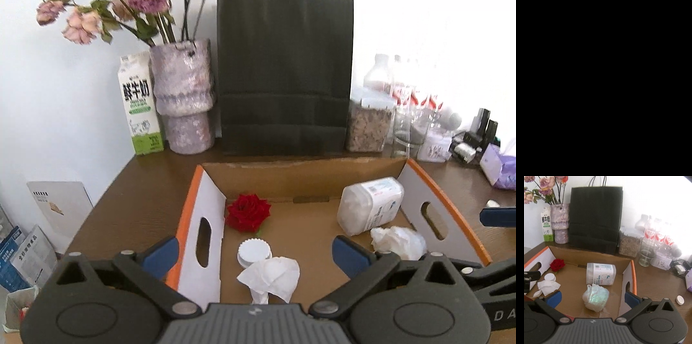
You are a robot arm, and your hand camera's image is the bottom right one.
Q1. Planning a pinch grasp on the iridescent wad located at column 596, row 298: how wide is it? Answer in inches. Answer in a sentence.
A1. The iridescent wad located at column 596, row 298 measures 2.2 in across.

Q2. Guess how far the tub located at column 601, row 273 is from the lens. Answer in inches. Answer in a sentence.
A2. The tub located at column 601, row 273 has a depth from the camera of 10.5 in.

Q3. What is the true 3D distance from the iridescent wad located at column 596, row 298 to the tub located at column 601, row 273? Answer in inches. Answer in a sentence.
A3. As the crow flies, the iridescent wad located at column 596, row 298 to the tub located at column 601, row 273 is 3.2 in.

